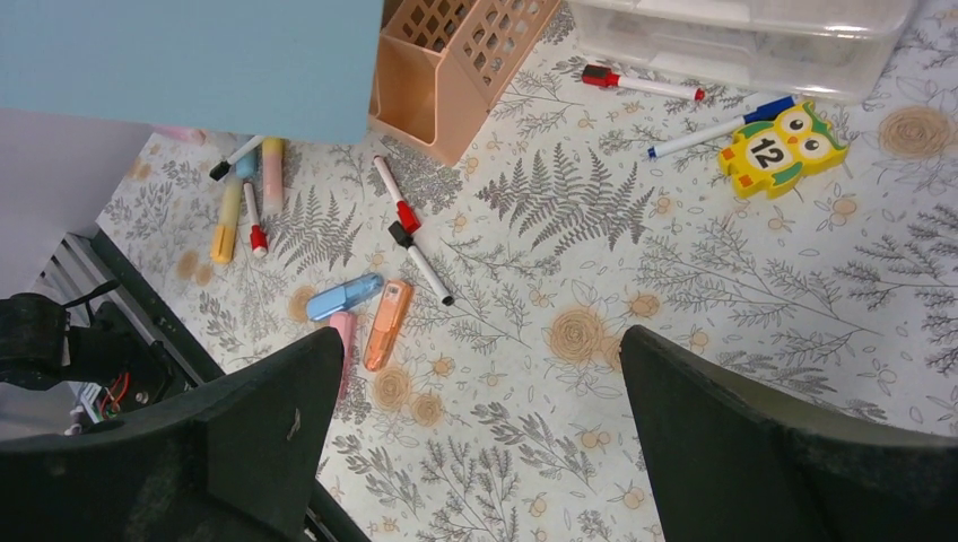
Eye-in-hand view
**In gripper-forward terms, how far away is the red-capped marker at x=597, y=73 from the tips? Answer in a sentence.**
The approach depth from the fingertips to the red-capped marker at x=597, y=73 is about 33 cm.

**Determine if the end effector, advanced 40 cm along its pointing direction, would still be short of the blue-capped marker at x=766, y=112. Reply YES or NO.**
NO.

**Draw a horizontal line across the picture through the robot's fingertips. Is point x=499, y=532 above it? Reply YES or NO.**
NO.

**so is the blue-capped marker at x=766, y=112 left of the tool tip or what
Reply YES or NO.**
NO.

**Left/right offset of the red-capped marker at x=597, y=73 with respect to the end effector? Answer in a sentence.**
Centering the tool tip on the red-capped marker at x=597, y=73 calls for a sideways translation of 10 cm right.

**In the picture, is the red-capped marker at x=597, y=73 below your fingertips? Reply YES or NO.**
NO.

